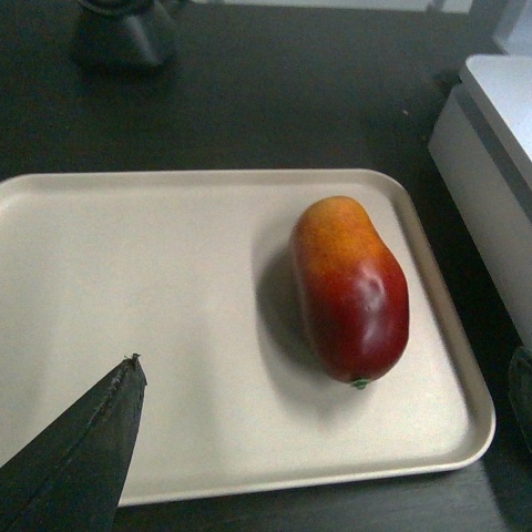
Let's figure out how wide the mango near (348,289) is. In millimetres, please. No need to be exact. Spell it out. fifty-seven millimetres
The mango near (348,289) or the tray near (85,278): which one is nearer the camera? the mango
